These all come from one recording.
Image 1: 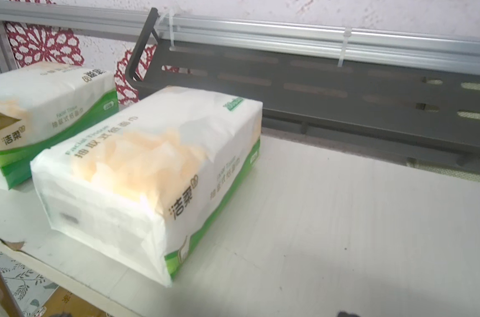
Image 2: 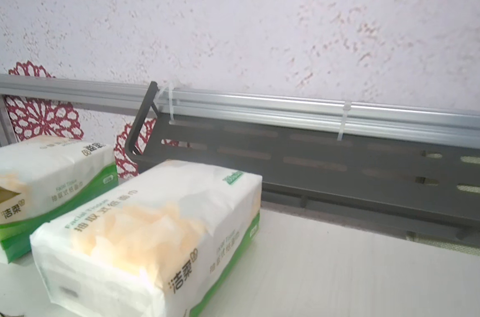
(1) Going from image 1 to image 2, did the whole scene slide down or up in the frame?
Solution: down
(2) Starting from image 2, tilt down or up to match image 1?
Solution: down
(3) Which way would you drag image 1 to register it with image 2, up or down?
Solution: down
